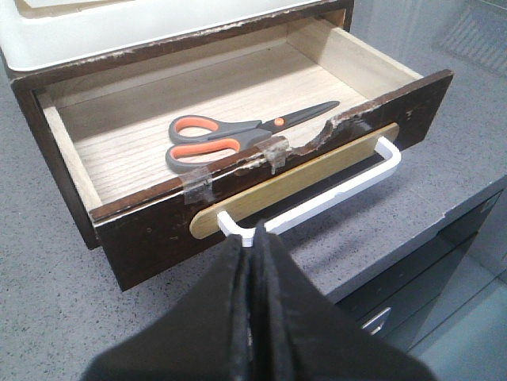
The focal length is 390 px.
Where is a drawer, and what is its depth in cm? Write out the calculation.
Position in the image: (99, 113)
Edges: (59, 187), (356, 38)
Apparent size = √((356 − 59)² + (187 − 38)²) = 332 px
Real size ≈ 33.7 cm
Depth = focal length × real size ÷ apparent size = 390 × 33.7 ÷ 332 = 39.6 cm
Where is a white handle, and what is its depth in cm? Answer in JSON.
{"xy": [310, 208], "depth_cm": 27.4}
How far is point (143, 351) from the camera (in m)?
0.059
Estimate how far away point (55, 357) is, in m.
0.346
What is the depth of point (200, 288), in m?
0.086
